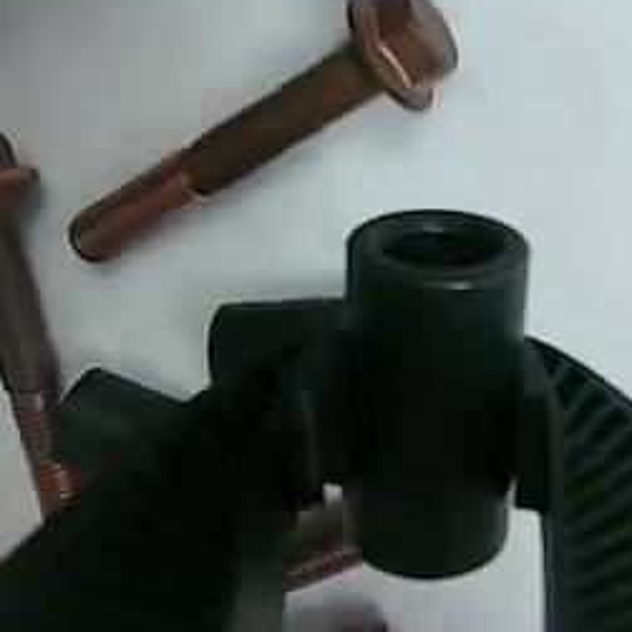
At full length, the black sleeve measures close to 4.3 cm.
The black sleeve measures 1.9 cm across.
